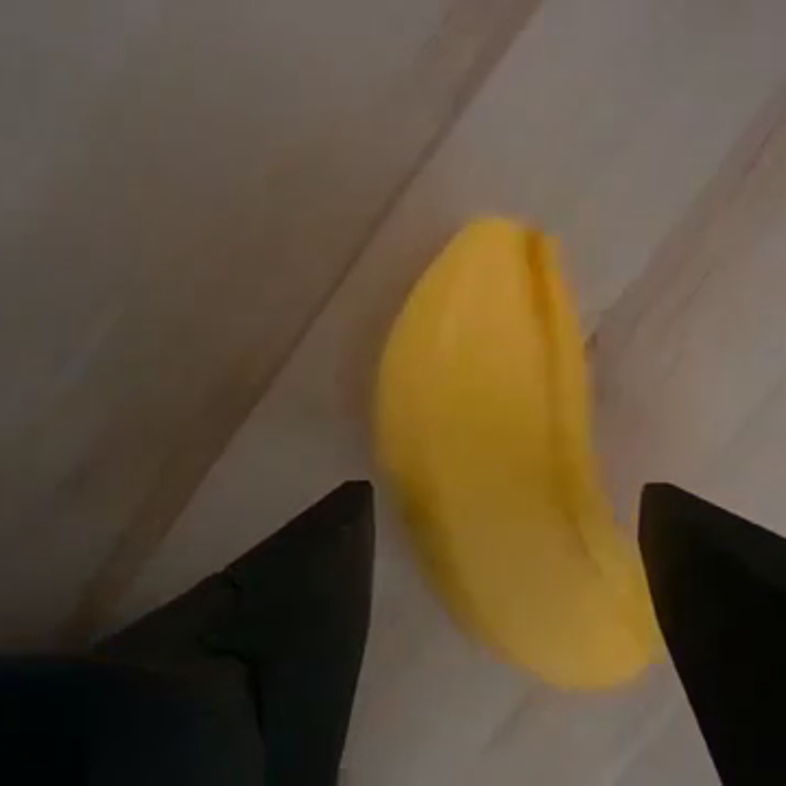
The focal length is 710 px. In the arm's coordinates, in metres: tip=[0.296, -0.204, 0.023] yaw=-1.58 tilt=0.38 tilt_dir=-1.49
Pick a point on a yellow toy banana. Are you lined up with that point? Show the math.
Yellow toy banana: at (503, 492)
Spot straight below the gripper: (506, 521)
Gap right in the image ≈ -0.001 m
Gap up in the image ≈ 0.005 m
Image right, in the arm's axes = (cos(yaw), sin(yaw)) = (cos(-1.58), sin(-1.58)) = (-0.009, -1.000)
Image up, in the arm's axes = (-sin(yaw), cos(yaw)) = (1.000, -0.009)
Move = gap right · image right + gap up · image up = -0.001 · (-0.009, -1.000) + 0.005 · (1.000, -0.009) = (0.005, 0.001) m
New position = tip + move = (0.296, -0.204) + (0.005, 0.001) = (0.301, -0.203) m
Length of the move = √(0.005² + 0.001²) = 0.005 m
Lined up (within 0.02 m)? 0.005 < 0.02, so yes
